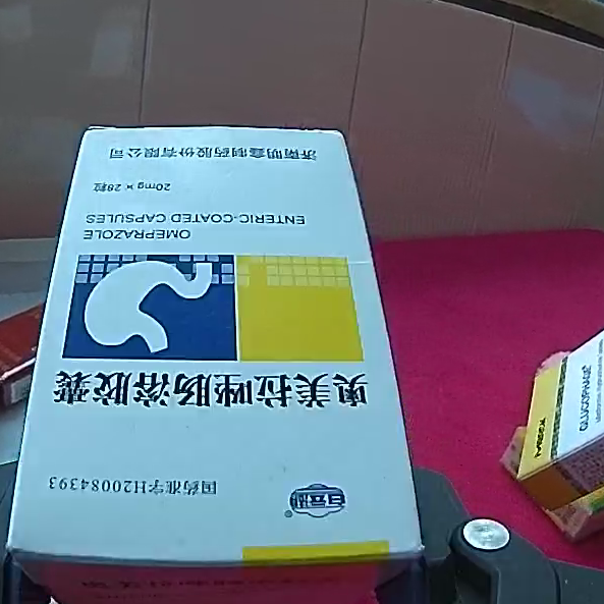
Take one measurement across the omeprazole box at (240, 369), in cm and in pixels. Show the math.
Actual size ~ 4.8 cm
Endpoints: (35, 373), (392, 367)
Size in the image = sqrt((392 - 35)**2 + (373 - 367)**2) = 357 px
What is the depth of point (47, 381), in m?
0.080
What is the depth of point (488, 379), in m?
0.416
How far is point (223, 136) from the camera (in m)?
0.111
